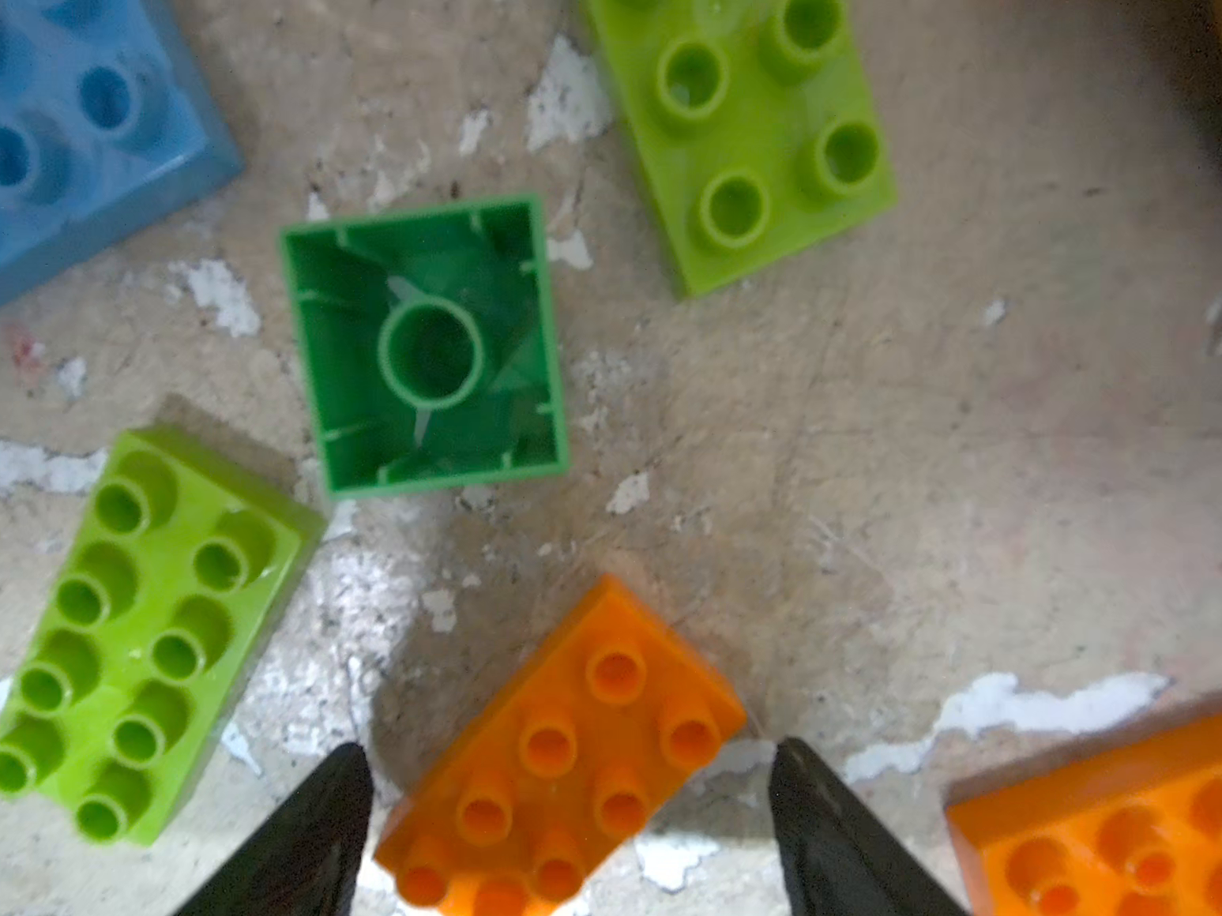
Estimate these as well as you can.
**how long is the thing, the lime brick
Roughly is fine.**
~64 millimetres

